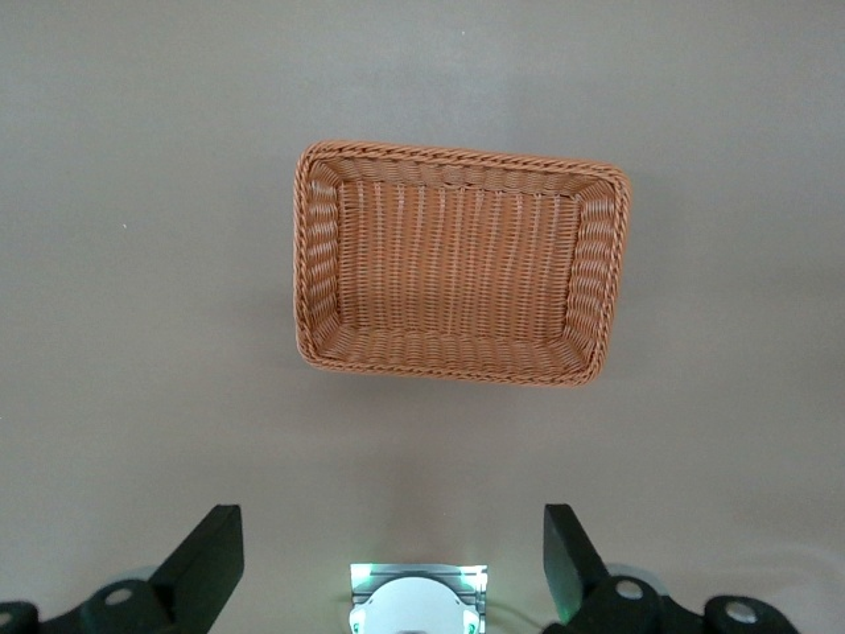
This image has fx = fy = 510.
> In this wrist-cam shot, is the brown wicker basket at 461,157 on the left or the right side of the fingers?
right
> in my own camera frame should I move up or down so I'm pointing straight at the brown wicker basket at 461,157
up
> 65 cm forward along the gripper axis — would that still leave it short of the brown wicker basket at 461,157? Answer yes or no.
No
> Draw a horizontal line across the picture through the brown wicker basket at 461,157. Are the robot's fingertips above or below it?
Below
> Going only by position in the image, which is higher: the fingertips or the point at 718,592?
The fingertips
